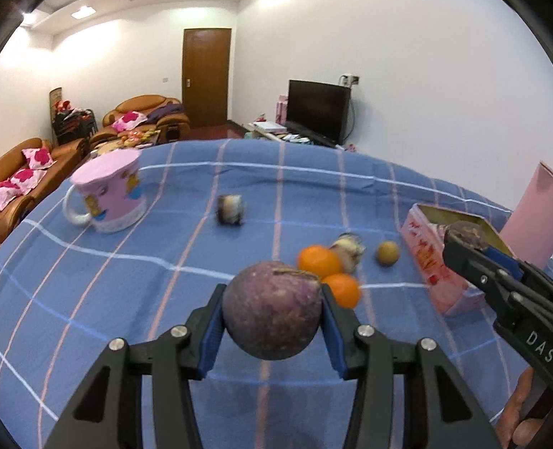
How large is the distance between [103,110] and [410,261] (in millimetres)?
4469

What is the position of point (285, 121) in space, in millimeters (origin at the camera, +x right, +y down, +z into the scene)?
(96, -1017, 1988)

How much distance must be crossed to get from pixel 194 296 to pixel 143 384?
90 mm

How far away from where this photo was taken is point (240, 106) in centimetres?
342.8

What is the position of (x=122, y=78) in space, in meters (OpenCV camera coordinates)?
(-2.631, -2.573, 2.445)

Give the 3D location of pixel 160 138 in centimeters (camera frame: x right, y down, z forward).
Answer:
(-160.8, -122.0, 261.0)

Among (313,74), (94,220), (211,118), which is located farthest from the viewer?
(211,118)

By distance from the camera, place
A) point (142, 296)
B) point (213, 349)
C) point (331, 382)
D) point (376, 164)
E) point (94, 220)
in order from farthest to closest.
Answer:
point (376, 164), point (94, 220), point (142, 296), point (331, 382), point (213, 349)

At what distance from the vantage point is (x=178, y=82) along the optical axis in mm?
3059

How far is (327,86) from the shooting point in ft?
4.544

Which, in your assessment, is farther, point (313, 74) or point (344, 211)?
point (313, 74)

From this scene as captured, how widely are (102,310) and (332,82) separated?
1.983 meters

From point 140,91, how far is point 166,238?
163.33 inches

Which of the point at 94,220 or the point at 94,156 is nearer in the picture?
the point at 94,220

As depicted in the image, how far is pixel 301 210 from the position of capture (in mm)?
288

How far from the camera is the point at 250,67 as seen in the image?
2760 mm

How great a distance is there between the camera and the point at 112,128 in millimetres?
2332

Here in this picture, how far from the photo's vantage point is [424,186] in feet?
1.005

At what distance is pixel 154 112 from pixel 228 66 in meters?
1.746

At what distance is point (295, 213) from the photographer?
0.284 m

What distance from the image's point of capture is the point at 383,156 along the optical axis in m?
1.311

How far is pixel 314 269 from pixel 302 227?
0.285 ft

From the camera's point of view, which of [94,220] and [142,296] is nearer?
[142,296]
